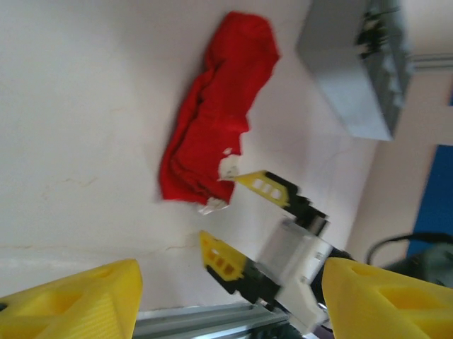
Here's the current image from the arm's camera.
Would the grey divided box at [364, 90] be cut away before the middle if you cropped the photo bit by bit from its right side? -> yes
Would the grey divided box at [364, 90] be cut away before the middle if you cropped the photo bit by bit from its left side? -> no
